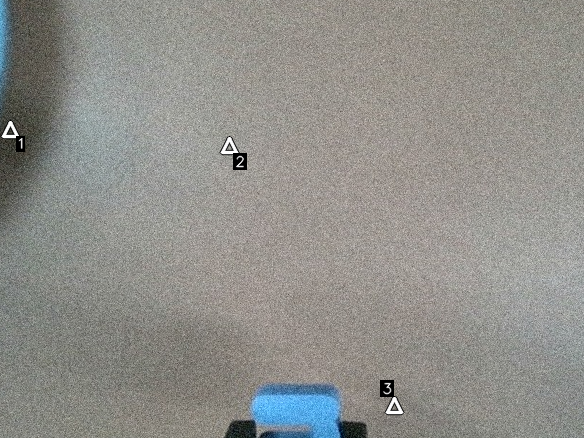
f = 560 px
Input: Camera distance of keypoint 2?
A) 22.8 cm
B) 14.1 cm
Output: A
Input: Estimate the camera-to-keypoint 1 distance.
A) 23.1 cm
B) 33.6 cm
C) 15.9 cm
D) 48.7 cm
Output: A
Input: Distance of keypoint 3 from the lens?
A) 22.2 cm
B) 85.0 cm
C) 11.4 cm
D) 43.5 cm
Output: A
